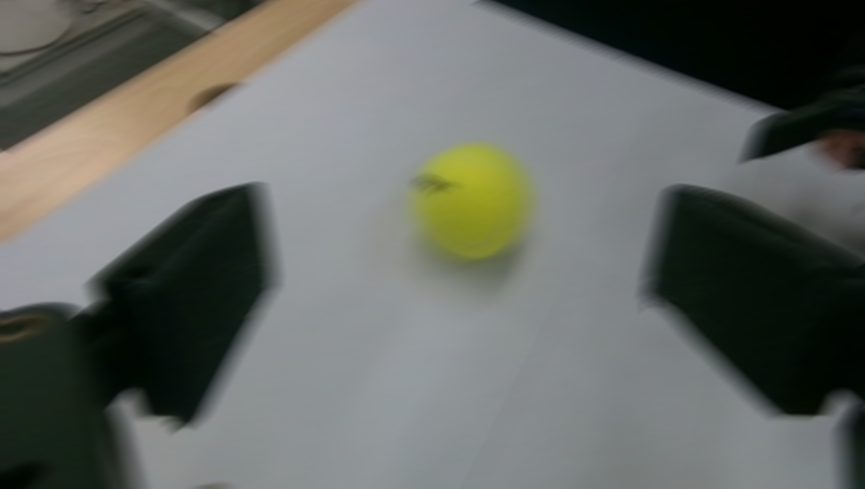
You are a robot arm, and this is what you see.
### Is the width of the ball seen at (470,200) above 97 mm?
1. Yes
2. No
2

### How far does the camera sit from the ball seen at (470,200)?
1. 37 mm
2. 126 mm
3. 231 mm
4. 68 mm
3

